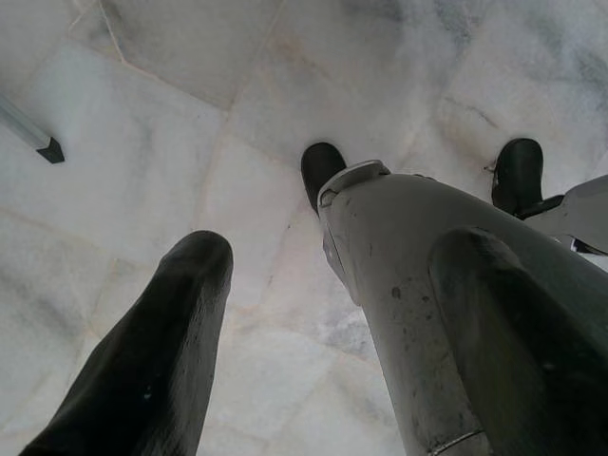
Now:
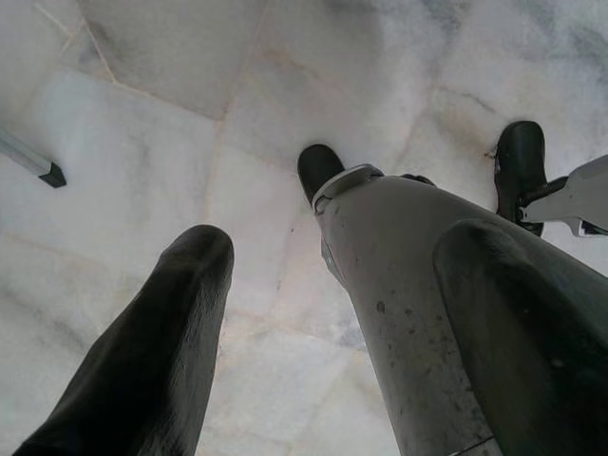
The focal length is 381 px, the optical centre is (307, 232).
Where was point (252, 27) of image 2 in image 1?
[266, 20]
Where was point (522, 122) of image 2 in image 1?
[522, 139]
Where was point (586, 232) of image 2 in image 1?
[578, 250]
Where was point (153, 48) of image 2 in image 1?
[165, 32]
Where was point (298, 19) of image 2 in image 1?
[313, 17]
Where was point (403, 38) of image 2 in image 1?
[414, 46]
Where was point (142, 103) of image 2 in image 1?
[149, 85]
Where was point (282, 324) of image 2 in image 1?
[270, 320]
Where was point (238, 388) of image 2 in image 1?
[221, 380]
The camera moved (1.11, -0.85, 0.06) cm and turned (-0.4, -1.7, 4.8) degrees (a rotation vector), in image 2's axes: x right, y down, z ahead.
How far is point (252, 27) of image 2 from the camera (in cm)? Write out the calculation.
Match in image 1: (266, 20)
Lens distortion: small
With the camera's turn undone = (266, 20) rotated by (0.4, 1.7, -4.8) degrees = (260, 21)
Parallax in x = 260 − 252 = 8 px, too small to triangulate
Estimated depth ≈ 51.5 cm
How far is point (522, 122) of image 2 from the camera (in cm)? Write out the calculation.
Match in image 1: (522, 139)
Lens distortion: small
With the camera's turn undone = (522, 139) rotated by (0.4, 1.7, -4.8) degrees = (529, 116)
Parallax in x = 529 − 522 = 7 px, too small to triangulate
Estimated depth ≈ 54.9 cm
